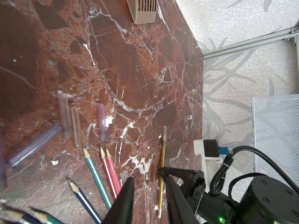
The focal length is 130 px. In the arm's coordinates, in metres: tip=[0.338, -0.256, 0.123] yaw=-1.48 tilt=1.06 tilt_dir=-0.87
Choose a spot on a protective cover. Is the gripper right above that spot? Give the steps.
Protective cover: at (33, 145)
Spot straight below the gripper: (77, 157)
Error right in the picture ≈ -0.044 m
Error up in the picture ≈ 0.022 m
Picture right, in the arm's axes = (cos(yaw), sin(yaw)) = (cos(-1.48), sin(-1.48)) = (0.091, -0.996)
Picture up, in the arm's axes = (-sin(yaw), cos(yaw)) = (0.996, 0.091)
Move = error right × picture right + error up × picture up = -0.044 × (0.091, -0.996) + 0.022 × (0.996, 0.091) = (0.018, 0.046) m
Goal = tip + move = (0.338, -0.256) + (0.018, 0.046) = (0.356, -0.210) m
Distance to move = √(0.018² + 0.046²) = 0.049 m
Lined up (within 0.02 m)? 0.049 ≥ 0.02, so no
